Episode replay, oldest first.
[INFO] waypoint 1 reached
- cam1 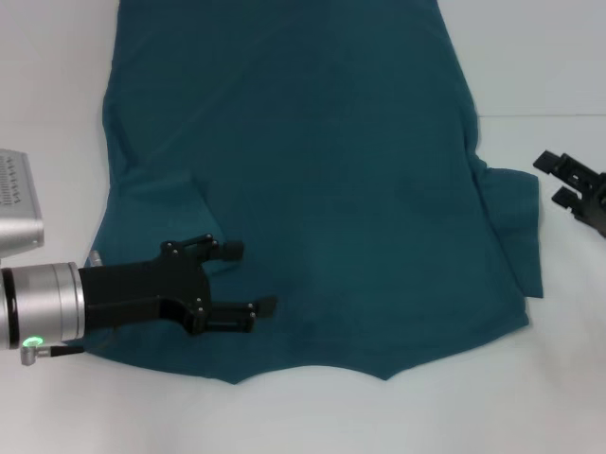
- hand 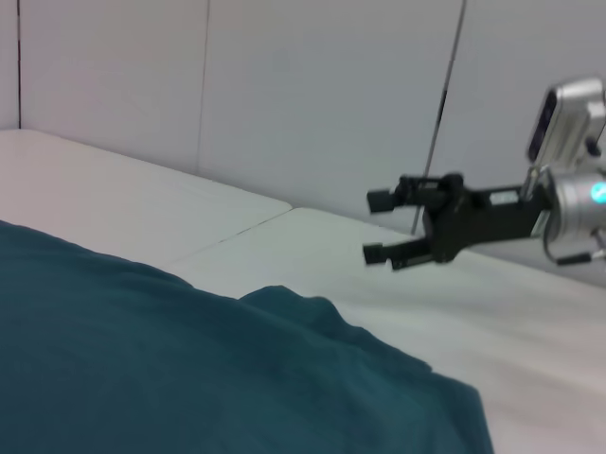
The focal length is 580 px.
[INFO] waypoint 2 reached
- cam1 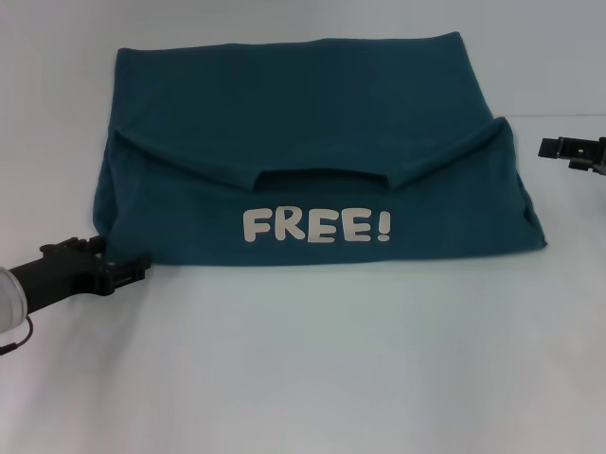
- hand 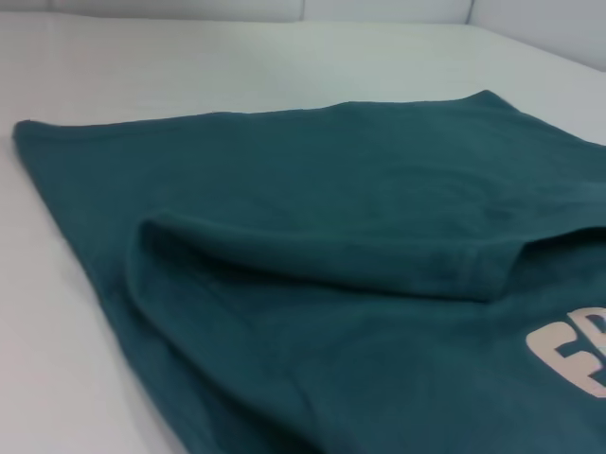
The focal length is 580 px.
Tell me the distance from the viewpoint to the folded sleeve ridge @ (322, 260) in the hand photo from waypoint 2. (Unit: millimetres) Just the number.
310

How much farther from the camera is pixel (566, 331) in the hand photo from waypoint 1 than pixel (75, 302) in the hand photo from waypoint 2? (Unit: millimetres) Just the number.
300

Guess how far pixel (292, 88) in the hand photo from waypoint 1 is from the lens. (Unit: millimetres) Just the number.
865

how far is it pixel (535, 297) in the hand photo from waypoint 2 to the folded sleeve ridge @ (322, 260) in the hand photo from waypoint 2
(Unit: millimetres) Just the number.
133

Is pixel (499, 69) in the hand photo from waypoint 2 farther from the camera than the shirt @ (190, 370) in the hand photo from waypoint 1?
Yes

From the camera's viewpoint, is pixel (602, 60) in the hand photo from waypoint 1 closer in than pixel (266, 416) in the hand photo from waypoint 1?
No

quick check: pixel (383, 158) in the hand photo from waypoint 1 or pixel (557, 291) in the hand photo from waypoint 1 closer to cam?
pixel (557, 291) in the hand photo from waypoint 1

